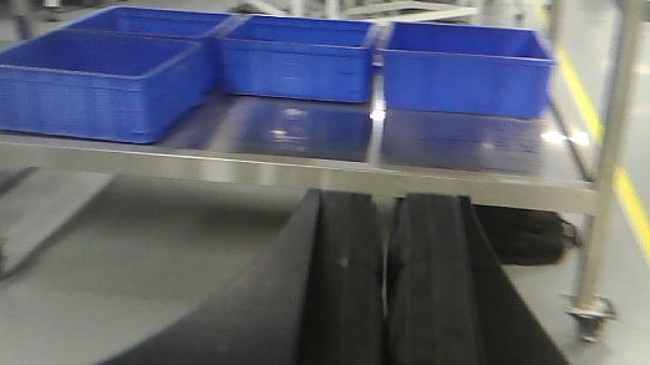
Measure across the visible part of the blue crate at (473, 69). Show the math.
Real span ≈ 42.5 cm
Edges: (384, 63), (549, 75)
Span in pixels = √((549 − 384)² + (75 − 63)²) = 165 px
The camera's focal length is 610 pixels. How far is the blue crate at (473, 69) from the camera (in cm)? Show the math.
Depth = focal length × real span / span in pixels = 610 × 42.5 / 165 = 157.1 cm
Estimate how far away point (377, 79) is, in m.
1.832
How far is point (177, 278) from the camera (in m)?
1.531
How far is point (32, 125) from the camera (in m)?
1.397
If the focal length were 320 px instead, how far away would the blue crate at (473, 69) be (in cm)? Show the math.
Depth = focal length × real span / span in pixels = 320 × 42.5 / 165 = 82.4 cm
